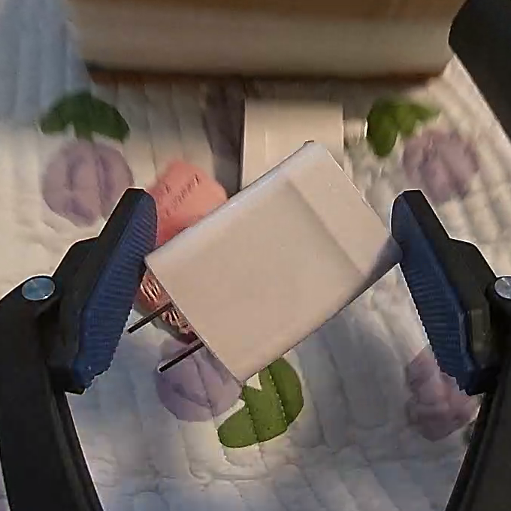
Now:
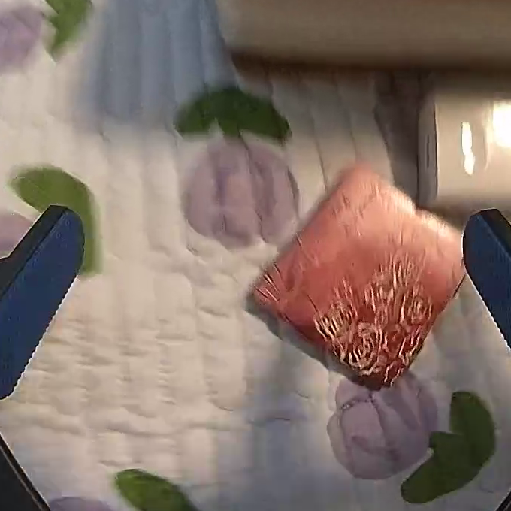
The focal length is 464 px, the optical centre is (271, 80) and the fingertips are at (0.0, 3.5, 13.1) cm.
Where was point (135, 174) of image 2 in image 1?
[7, 165]
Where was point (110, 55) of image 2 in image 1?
out of view
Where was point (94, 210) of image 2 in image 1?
out of view
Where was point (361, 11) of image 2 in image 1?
[176, 31]
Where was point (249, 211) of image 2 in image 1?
[93, 195]
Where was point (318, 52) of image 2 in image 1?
[150, 66]
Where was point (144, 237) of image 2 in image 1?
[12, 214]
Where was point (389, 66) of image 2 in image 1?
[218, 76]
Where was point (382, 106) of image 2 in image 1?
[210, 110]
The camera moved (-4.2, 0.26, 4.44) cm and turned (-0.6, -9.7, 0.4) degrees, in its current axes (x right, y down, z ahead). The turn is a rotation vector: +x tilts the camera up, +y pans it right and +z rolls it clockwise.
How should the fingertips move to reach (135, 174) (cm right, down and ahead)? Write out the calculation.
Match in image 1: (7, 165)
Lens distortion: too large to triangulate
Depth ~ 18.2 cm
Right of the camera ~ -5.6 cm
Down from the camera ~ 3.9 cm
From the fingertips = (right, down, depth) - fingertips = (-5.6, 3.9, 18.2) - (0.0, 3.5, 13.1) = (-5.6, 0.4, 5.1) cm
Between the fingers? no
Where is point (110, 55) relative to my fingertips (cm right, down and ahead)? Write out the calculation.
Match in image 1: out of view, so can't triangulate
Depth ~ 21.2 cm
Right of the camera ~ -7.7 cm
Down from the camera ~ -1.2 cm
From the fingertips = (right, down, depth) - fingertips = (-7.7, -1.2, 21.2) - (0.0, 3.5, 13.1) = (-7.7, -4.7, 8.1) cm
Between the fingers? no
